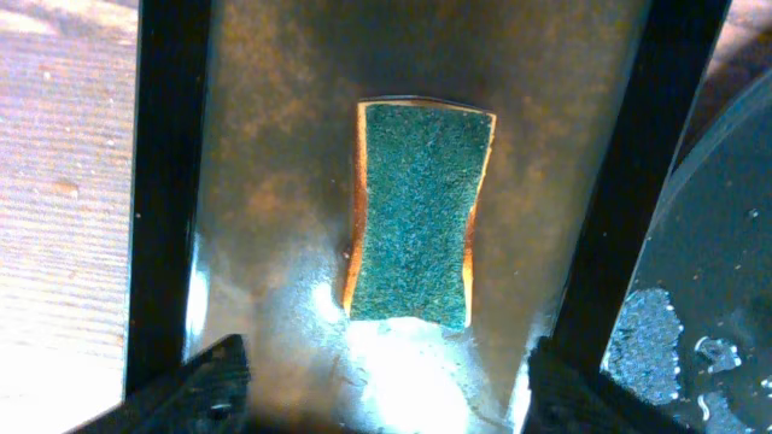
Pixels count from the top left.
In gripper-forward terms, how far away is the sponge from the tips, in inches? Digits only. 2.8
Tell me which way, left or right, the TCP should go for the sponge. right
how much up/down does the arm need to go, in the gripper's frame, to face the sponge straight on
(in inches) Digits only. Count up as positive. 1.4
